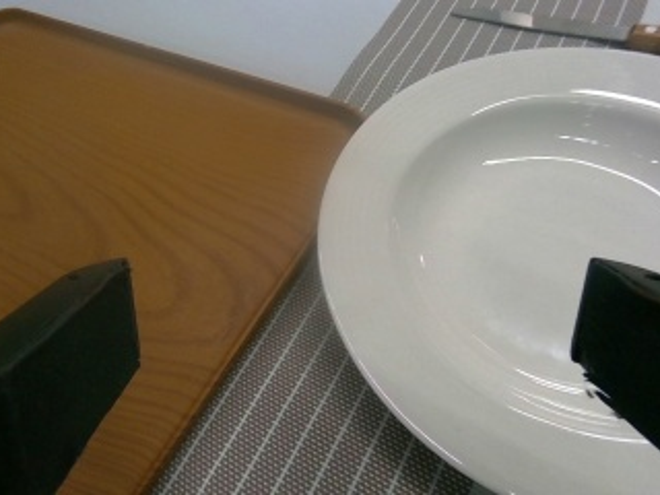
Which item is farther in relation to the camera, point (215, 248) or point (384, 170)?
point (215, 248)

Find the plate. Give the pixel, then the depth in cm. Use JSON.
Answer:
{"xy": [537, 225], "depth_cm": 20.9}

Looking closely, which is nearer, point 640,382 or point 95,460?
point 640,382

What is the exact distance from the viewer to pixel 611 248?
0.657 feet

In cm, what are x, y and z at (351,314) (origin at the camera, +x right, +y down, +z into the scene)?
(0.8, 2.5, 17.1)

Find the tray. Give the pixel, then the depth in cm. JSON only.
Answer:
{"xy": [83, 207], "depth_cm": 25.5}

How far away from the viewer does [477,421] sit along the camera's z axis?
15.2 cm

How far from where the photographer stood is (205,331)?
0.206m

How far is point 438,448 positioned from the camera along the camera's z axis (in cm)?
14.5

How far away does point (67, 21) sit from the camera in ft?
1.149

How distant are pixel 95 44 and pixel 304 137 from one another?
0.675ft

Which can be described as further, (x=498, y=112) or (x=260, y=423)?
(x=498, y=112)

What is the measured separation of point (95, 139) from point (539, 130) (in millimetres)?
262

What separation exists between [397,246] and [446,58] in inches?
6.31

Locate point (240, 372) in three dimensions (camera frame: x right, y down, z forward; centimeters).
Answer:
(-4.0, 5.5, 19.7)

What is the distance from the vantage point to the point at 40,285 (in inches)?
9.04

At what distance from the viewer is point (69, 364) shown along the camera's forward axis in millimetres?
66

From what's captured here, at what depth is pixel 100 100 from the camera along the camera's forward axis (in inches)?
12.01

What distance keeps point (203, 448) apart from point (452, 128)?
0.602 feet
